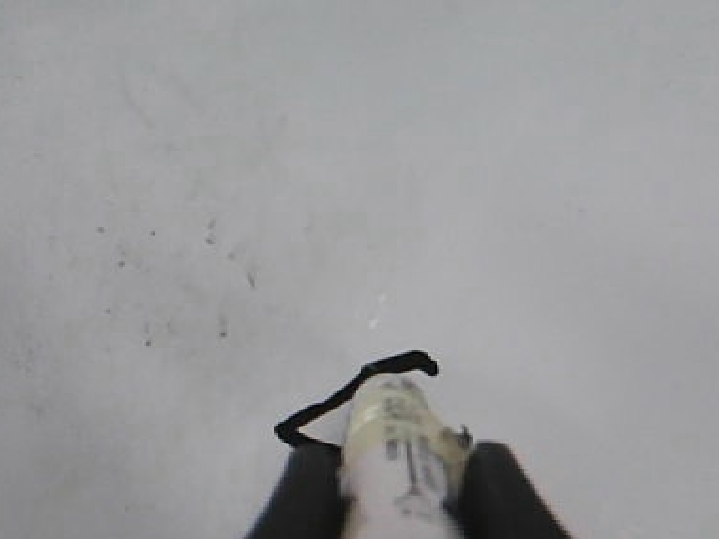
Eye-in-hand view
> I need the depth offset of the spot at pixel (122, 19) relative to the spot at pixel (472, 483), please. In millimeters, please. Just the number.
192
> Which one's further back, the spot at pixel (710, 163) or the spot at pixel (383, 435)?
spot at pixel (710, 163)
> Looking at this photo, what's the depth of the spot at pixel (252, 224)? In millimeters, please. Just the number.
252
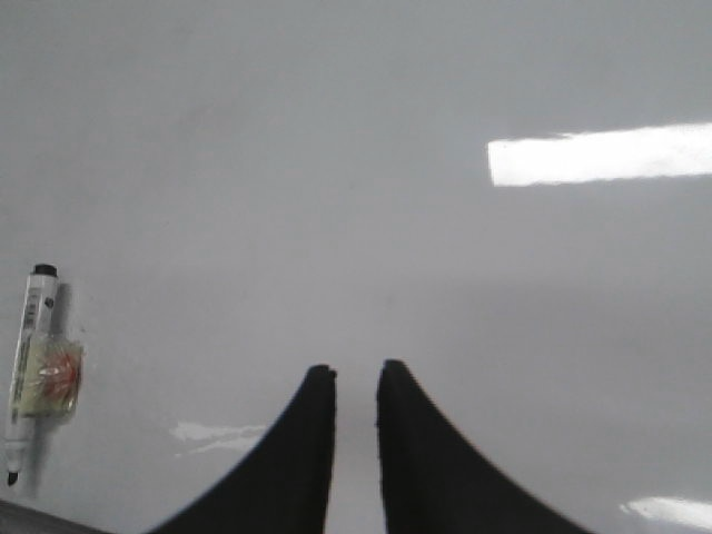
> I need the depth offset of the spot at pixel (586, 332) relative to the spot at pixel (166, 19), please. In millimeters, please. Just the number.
-153
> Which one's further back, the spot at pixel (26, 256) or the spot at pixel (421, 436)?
spot at pixel (26, 256)
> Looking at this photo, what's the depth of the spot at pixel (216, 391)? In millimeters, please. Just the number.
312
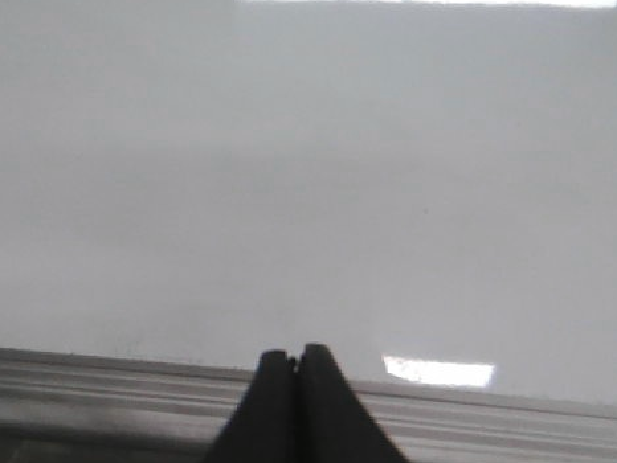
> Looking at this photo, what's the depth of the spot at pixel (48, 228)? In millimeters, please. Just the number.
174
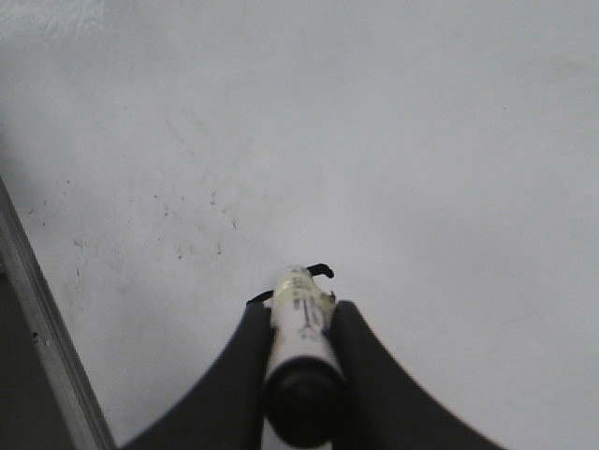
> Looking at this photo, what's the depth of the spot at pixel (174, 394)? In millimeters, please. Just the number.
216
